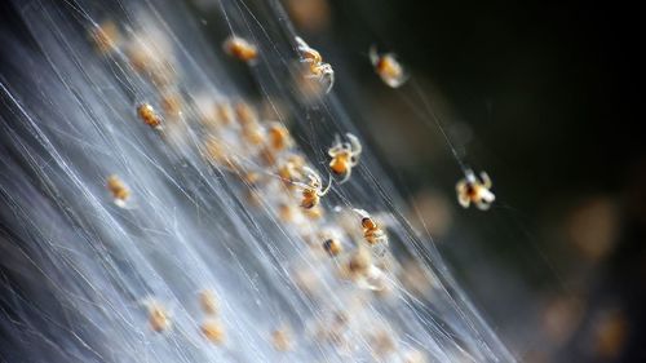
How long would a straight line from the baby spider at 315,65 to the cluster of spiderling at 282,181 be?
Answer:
6 millimetres
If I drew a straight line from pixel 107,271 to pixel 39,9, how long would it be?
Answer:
12 millimetres
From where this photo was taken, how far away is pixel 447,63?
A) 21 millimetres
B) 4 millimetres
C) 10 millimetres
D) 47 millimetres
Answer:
D
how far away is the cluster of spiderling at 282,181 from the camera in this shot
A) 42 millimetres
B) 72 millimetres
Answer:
A
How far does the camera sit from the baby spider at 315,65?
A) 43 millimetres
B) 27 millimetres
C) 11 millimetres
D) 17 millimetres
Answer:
A
